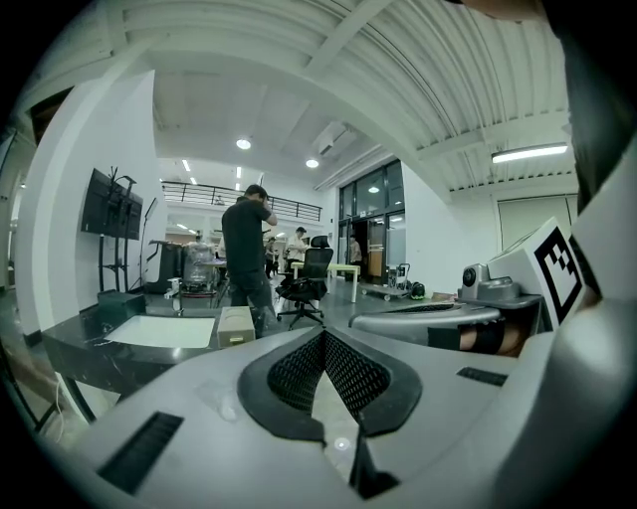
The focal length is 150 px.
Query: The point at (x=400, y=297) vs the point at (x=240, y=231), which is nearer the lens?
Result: point at (x=240, y=231)
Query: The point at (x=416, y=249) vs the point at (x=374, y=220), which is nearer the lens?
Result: point at (x=416, y=249)
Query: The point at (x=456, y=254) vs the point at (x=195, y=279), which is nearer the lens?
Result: point at (x=195, y=279)
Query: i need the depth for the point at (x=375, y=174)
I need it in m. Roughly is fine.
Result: 5.2
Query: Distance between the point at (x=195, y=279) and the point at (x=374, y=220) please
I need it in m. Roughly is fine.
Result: 5.4
